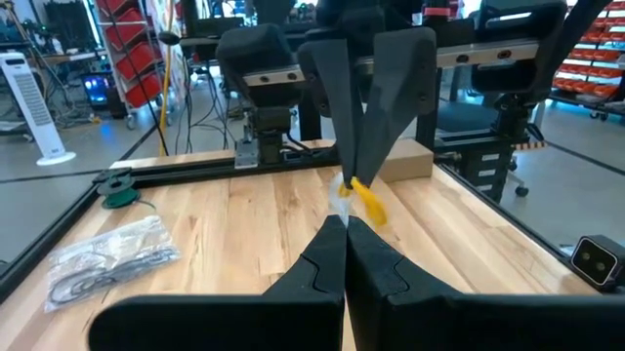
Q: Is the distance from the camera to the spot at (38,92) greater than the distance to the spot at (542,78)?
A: yes
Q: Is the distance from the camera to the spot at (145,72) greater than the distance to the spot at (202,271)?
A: yes
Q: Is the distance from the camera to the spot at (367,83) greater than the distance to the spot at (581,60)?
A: no
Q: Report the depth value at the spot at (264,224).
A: 532 mm
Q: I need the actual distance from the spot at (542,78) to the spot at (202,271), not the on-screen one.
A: 425 mm
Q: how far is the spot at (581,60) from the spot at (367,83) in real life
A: 4122 mm
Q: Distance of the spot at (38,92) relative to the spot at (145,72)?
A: 968 mm
